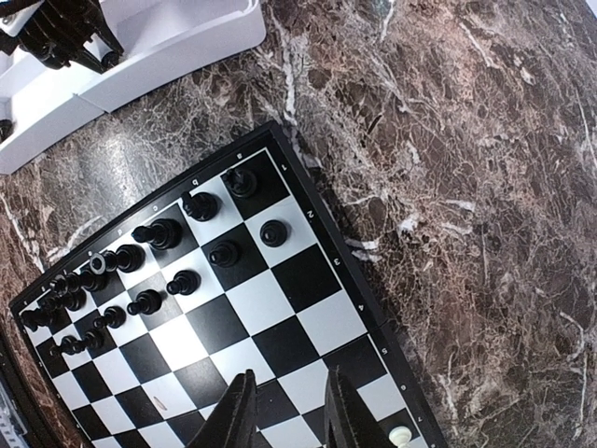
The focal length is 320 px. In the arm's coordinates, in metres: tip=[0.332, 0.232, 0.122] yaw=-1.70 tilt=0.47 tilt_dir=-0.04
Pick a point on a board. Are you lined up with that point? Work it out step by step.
Board: at (293, 313)
Going straight down, the gripper lands at: (298, 314)
Error right in the picture ≈ -0.003 m
Error up in the picture ≈ 0.001 m
Picture right, in the arm's axes = (cos(yaw), sin(yaw)) = (cos(-1.70), sin(-1.70)) = (-0.129, -0.992)
Picture up, in the arm's axes = (-sin(yaw), cos(yaw)) = (0.992, -0.129)
Move = error right × picture right + error up × picture up = -0.003 × (-0.129, -0.992) + 0.001 × (0.992, -0.129) = (0.001, 0.003) m
New position = tip + move = (0.332, 0.232) + (0.001, 0.003) = (0.333, 0.235) m
Length of the move = √(0.001² + 0.003²) = 0.003 m
Lined up (within 0.02 m)? 0.003 < 0.02, so yes
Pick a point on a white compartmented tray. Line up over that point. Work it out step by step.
White compartmented tray: at (187, 41)
Going straight down, the gripper lands at: (298, 314)
Error right in the picture ≈ -0.066 m
Error up in the picture ≈ 0.167 m
Picture right, in the arm's axes = (cos(yaw), sin(yaw)) = (cos(-1.70), sin(-1.70)) = (-0.129, -0.992)
Picture up, in the arm's axes = (-sin(yaw), cos(yaw)) = (0.992, -0.129)
Move = error right × picture right + error up × picture up = -0.066 × (-0.129, -0.992) + 0.167 × (0.992, -0.129) = (0.174, 0.044) m
New position = tip + move = (0.332, 0.232) + (0.174, 0.044) = (0.506, 0.276) m
Length of the move = √(0.174² + 0.044²) = 0.179 m
Lined up before moving (within 0.02 m)? 0.179 ≥ 0.02, so no
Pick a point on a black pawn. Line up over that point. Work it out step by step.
Black pawn: at (185, 284)
Going straight down, the gripper lands at: (298, 314)
Error right in the picture ≈ -0.068 m
Error up in the picture ≈ 0.018 m
Picture right, in the arm's axes = (cos(yaw), sin(yaw)) = (cos(-1.70), sin(-1.70)) = (-0.129, -0.992)
Picture up, in the arm's axes = (-sin(yaw), cos(yaw)) = (0.992, -0.129)
Move = error right × picture right + error up × picture up = -0.068 × (-0.129, -0.992) + 0.018 × (0.992, -0.129) = (0.027, 0.065) m
New position = tip + move = (0.332, 0.232) + (0.027, 0.065) = (0.359, 0.297) m
Length of the move = √(0.027² + 0.065²) = 0.070 m
Lined up before moving (within 0.02 m)? 0.070 ≥ 0.02, so no
